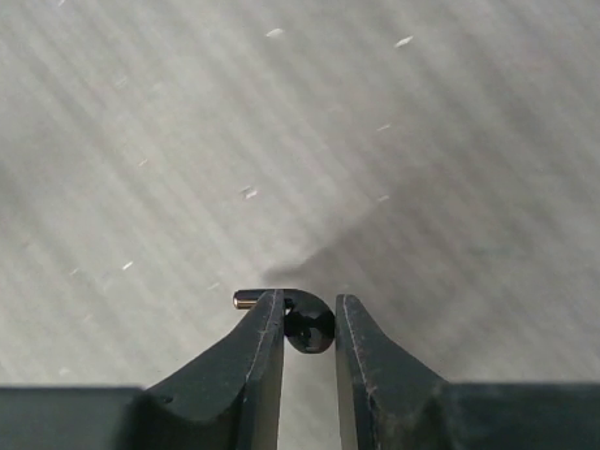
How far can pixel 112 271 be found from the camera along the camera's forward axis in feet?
0.614

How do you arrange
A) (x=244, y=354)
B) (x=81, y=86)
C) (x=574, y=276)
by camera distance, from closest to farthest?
(x=244, y=354) < (x=574, y=276) < (x=81, y=86)

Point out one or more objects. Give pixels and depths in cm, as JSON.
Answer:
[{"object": "tiny earbud", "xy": [307, 329], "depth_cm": 14.8}]

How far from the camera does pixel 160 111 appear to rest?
0.591 ft

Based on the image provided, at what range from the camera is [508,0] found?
0.519ft

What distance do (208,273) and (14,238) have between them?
0.076 meters

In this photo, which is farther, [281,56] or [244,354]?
[281,56]

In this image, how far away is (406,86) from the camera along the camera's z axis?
165mm

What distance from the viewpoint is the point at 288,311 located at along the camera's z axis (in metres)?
0.150

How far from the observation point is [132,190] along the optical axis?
0.603 feet

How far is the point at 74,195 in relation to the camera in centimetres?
18.8

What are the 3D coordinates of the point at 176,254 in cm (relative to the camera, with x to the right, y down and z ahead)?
(-4.4, 1.1, 18.2)

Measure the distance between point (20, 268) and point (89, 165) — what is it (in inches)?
1.90

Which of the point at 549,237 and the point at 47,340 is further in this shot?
the point at 47,340

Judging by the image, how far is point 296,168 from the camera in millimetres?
173

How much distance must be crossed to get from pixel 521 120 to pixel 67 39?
15.8 centimetres

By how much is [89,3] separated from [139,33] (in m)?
0.022

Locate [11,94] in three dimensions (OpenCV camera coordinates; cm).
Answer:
(-10.5, -4.7, 19.0)
